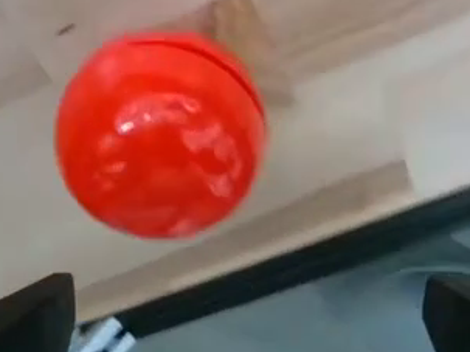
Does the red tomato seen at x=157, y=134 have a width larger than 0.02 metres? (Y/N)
Y

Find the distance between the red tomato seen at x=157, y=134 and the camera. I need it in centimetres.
about 12.1 centimetres

